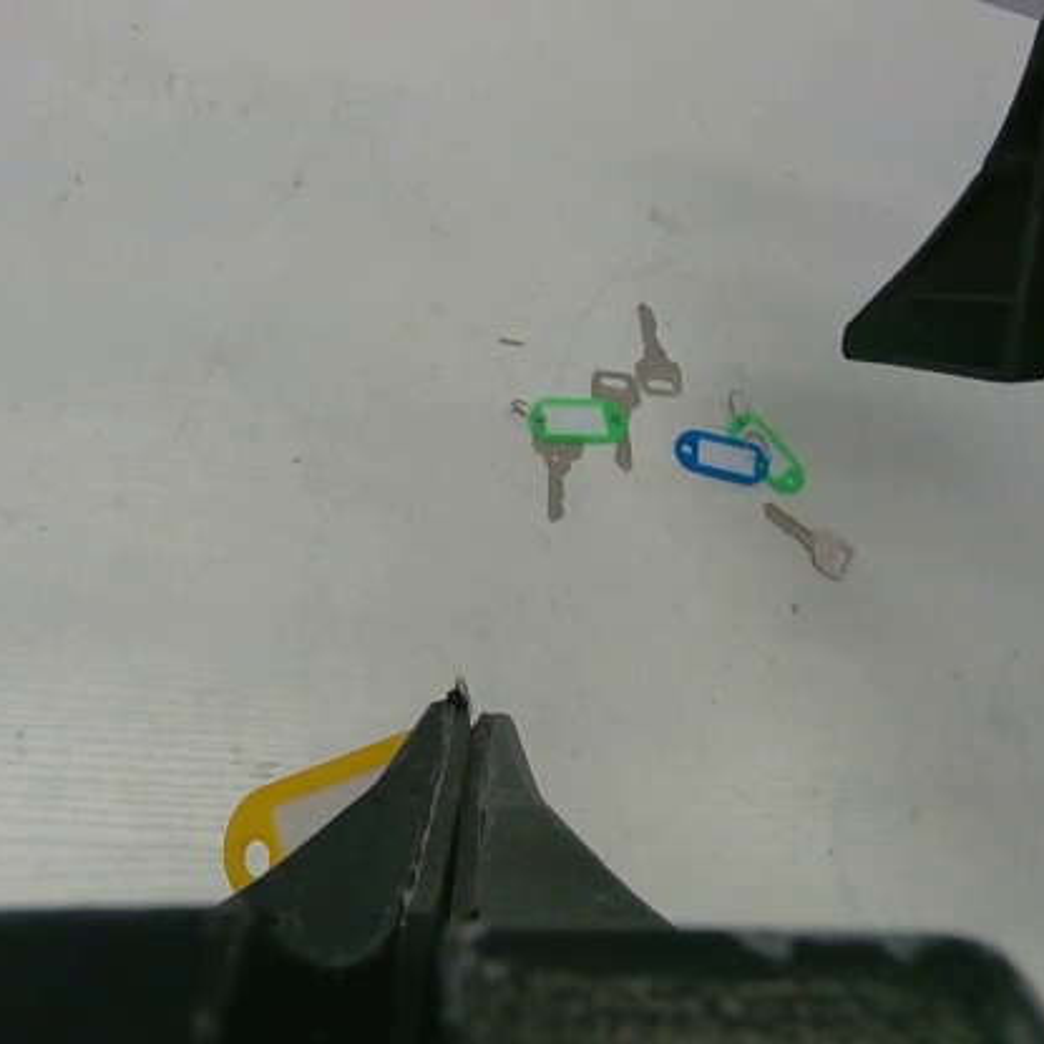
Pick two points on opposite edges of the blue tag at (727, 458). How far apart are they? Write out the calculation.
True span ≈ 4.9 cm
Opposite edges: (675, 445), (768, 469)
Span in the image = √((768 − 675)² + (469 − 445)²) = 96 px
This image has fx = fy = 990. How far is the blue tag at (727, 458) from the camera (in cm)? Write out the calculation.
Distance from the camera = focal length × true span / span in the image = 990 × 4.9 / 96 = 50.5 cm
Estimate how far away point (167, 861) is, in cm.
35.1
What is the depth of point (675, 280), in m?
0.514
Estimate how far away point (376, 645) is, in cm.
40.1
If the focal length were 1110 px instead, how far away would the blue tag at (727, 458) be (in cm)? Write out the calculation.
Distance from the camera = focal length × true span / span in the image = 1110 × 4.9 / 96 = 56.7 cm
